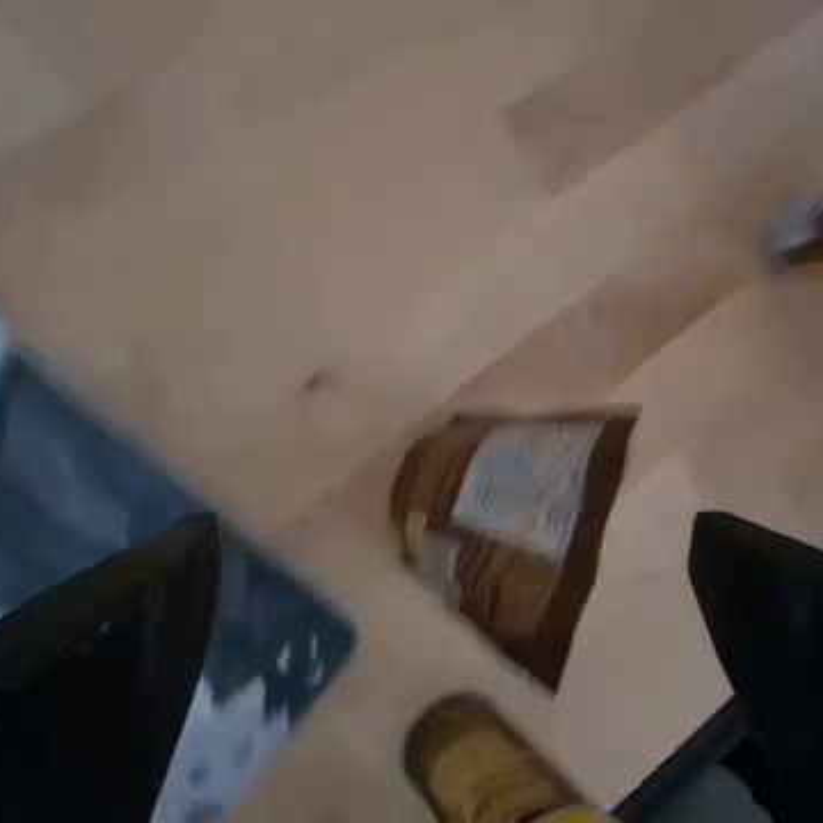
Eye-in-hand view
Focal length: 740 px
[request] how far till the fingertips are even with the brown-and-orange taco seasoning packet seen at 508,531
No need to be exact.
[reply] 11 centimetres
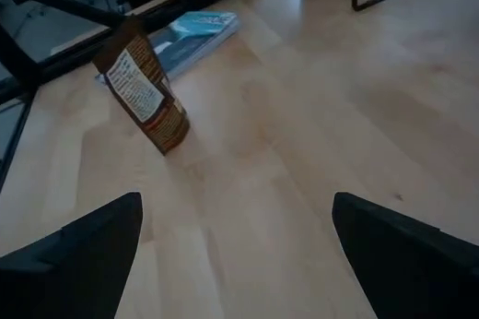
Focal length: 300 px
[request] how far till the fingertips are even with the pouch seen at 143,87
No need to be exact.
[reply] 20 centimetres
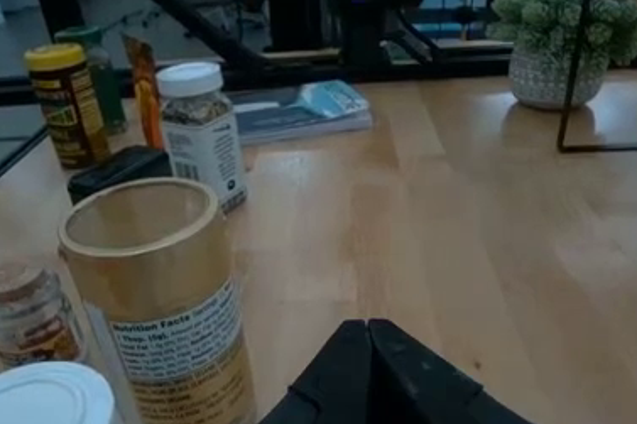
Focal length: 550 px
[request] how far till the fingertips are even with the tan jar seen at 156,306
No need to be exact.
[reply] 8 centimetres
